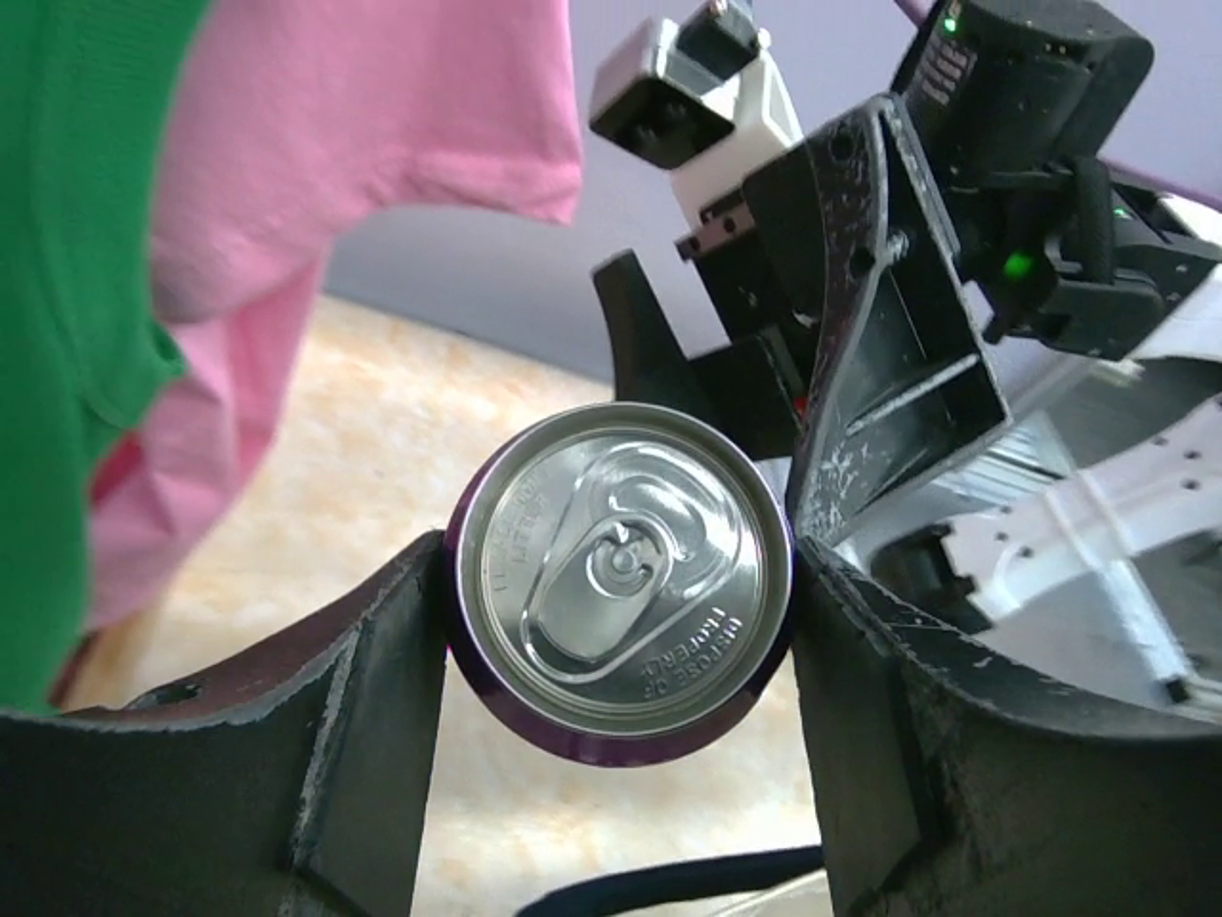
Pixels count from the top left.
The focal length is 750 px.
the purple aluminium can @ (621, 545) physical width: 56 millimeters.
depth at the purple aluminium can @ (621, 545): 124 millimeters.
